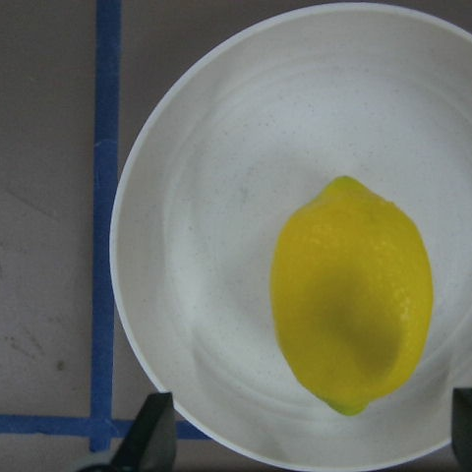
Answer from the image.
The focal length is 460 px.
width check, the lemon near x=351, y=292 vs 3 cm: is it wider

Yes

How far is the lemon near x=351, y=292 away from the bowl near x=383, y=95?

9.4 cm

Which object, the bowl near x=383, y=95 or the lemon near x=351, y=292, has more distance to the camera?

The bowl

